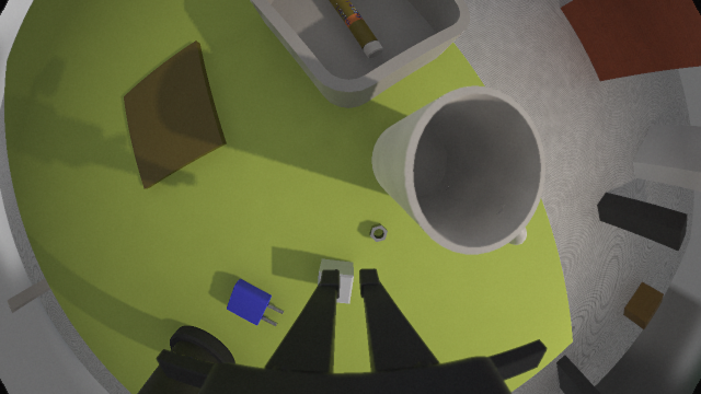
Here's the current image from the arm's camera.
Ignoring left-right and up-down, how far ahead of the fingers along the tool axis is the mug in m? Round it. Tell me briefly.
Approx. 0.05 meters.
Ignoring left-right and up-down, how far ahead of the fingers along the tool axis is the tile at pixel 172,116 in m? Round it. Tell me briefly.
Approx. 0.08 meters.
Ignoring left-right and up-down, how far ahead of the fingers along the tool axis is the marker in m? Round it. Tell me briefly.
Approx. 0.07 meters.
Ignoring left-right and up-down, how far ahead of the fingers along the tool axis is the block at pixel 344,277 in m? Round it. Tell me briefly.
Approx. 0.06 meters.
